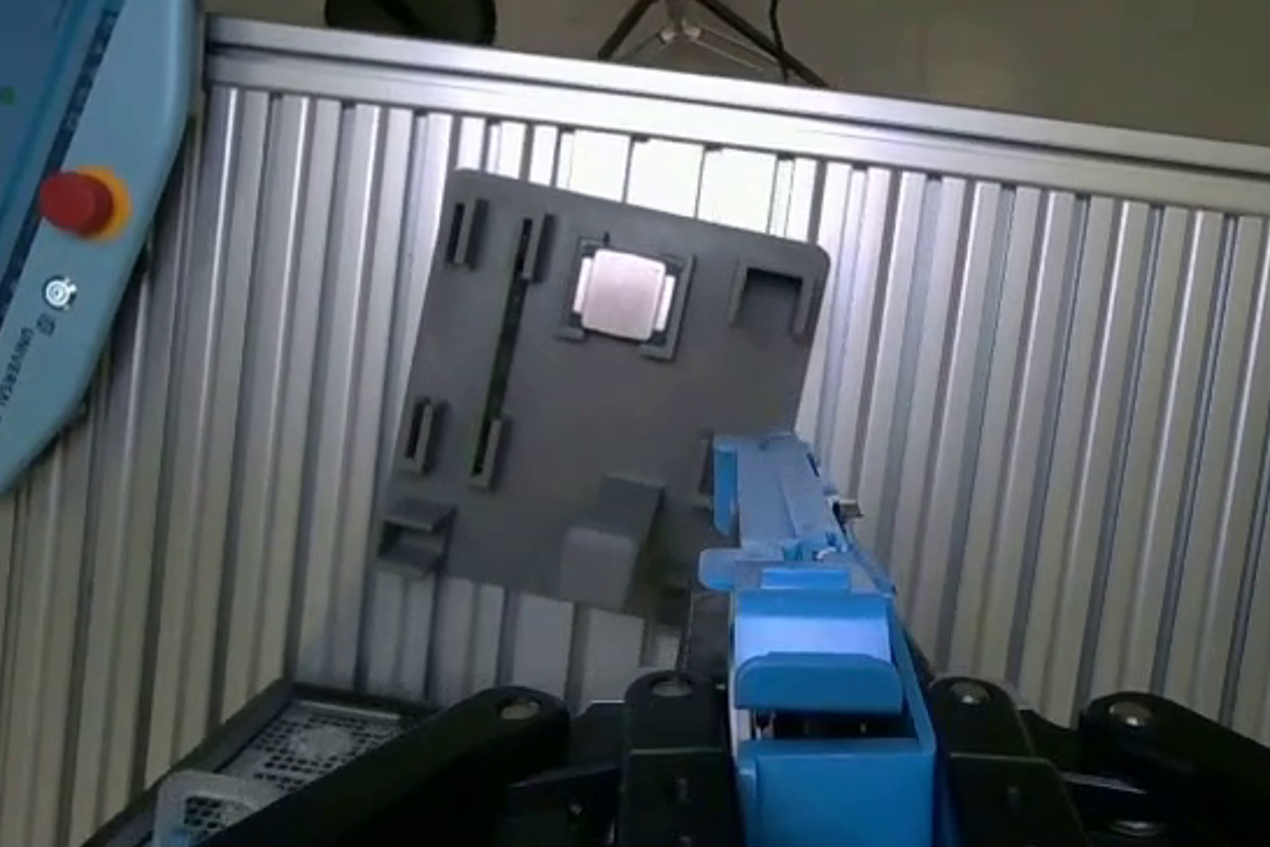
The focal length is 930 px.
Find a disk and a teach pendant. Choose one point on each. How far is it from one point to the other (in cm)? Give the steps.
Disk: at (622, 292), depth ≈ 47.9 cm
Teach pendant: at (33, 212), depth ≈ 46.6 cm
Offset in the image plane ≈ 30.4 cm
Depth offset = 47.9 - 46.6 = 1.3 cm
Straight-line distance = sqrt(offset in the image plane^2 + depth offset^2) = sqrt(30.4^2 + 1.3^2) = 30.4 cm
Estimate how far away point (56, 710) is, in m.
0.501
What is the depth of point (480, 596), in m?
0.498
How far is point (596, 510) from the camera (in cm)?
46.3
